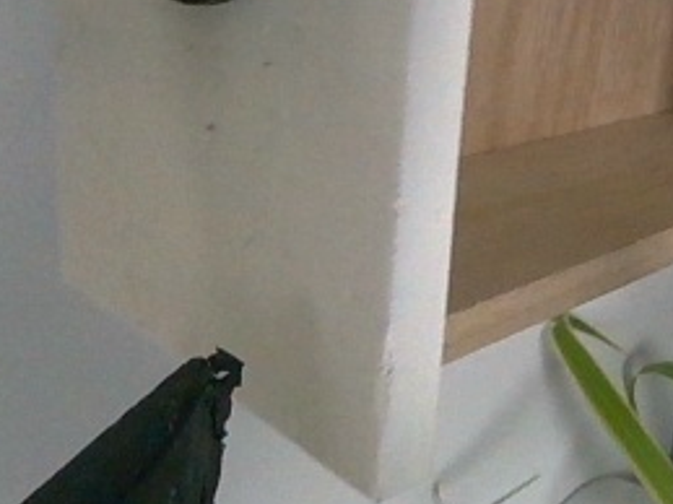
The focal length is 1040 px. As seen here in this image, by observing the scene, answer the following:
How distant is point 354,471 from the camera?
0.125 meters

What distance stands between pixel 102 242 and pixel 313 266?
48 mm

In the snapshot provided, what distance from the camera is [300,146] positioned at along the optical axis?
11.9cm

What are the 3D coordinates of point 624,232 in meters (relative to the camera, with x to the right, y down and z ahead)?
(0.051, -0.003, 0.180)

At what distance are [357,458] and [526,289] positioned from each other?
0.152 ft

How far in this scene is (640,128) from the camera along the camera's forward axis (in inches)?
9.54

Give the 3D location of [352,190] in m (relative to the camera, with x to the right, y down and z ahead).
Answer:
(0.002, -0.007, 0.114)

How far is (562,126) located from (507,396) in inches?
10.95

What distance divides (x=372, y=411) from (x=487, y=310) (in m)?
0.038

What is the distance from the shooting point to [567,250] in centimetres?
17.1

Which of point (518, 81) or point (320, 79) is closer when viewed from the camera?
point (320, 79)

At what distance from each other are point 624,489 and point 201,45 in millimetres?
499

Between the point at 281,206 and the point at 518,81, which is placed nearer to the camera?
the point at 281,206

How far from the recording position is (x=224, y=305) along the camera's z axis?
0.450 feet

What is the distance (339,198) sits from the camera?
0.116 m

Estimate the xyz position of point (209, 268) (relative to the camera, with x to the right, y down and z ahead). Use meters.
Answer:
(-0.016, 0.002, 0.138)

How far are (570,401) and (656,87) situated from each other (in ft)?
1.014

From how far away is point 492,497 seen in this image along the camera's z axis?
20.16 inches

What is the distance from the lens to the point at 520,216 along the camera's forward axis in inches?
7.29

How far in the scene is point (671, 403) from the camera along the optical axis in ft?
2.013
